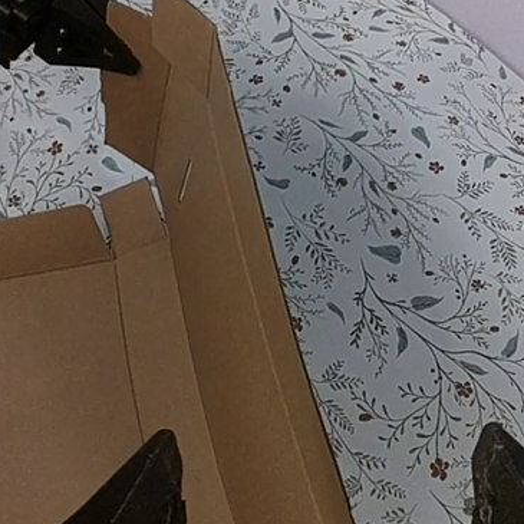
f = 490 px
### Tell me whether the cardboard seen at <55, 346> is left or right of the end effector.
left

### How far must the end effector move forward until its tips are level with the cardboard seen at <55, 346>? Use centimeters.
roughly 22.1 cm

